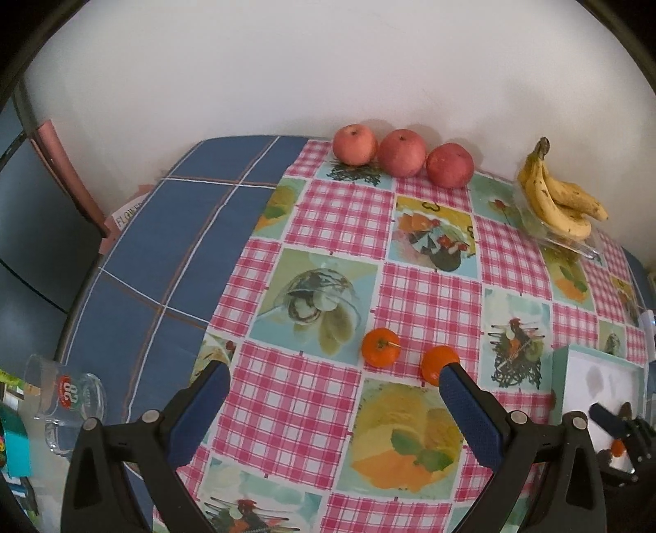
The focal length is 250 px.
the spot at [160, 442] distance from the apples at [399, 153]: 0.389 m
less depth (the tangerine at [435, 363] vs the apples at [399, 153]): the tangerine
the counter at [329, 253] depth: 0.289 m
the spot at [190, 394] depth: 0.076 m
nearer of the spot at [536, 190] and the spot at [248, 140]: the spot at [536, 190]
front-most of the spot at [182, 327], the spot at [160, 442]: the spot at [160, 442]
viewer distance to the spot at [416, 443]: 0.193 m
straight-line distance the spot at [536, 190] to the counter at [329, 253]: 0.301 m
